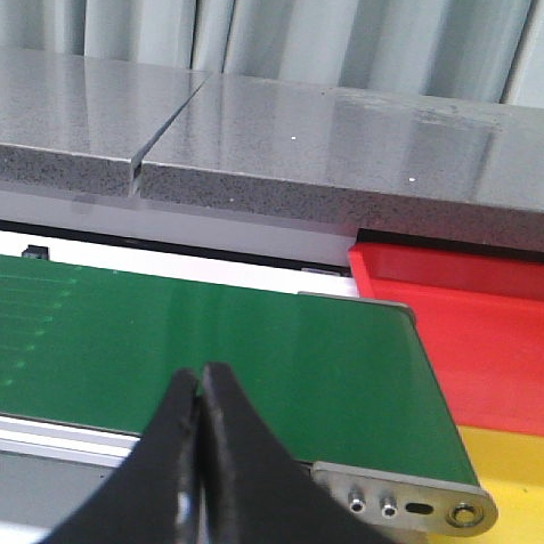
If the gripper moves 40 cm in the direction it points, is it still short of the yellow tray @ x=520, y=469, or not? (Y/N) N
you need to point at the yellow tray - up or down in your camera picture? down
So is the yellow tray left of the fingers, or right of them? right
